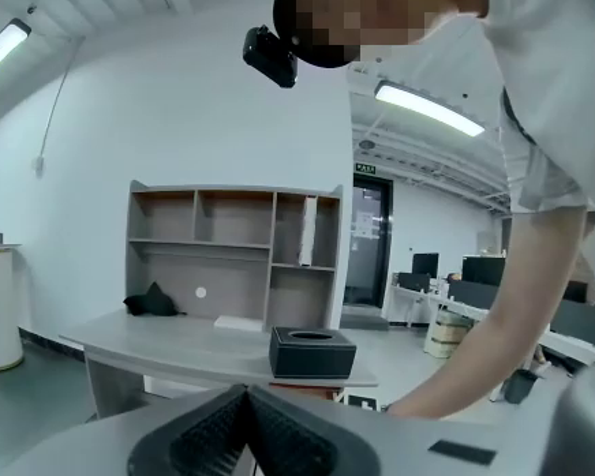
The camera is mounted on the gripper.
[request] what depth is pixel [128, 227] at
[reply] About 69.7 centimeters.
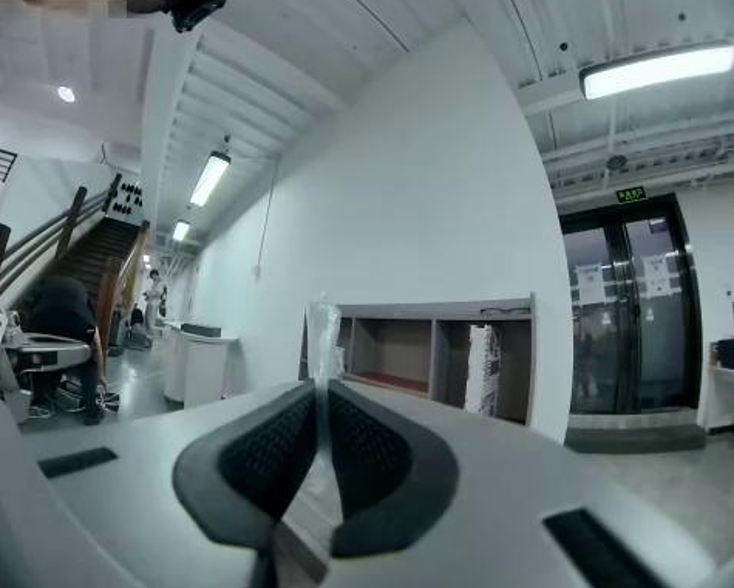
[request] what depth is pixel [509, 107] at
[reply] About 68.1 centimeters.
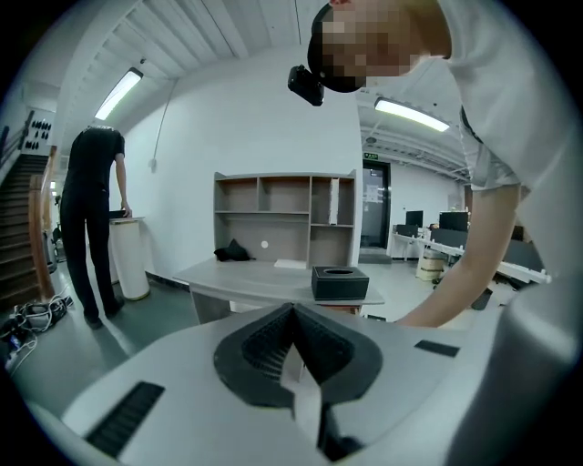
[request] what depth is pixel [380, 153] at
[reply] About 278.6 centimeters.
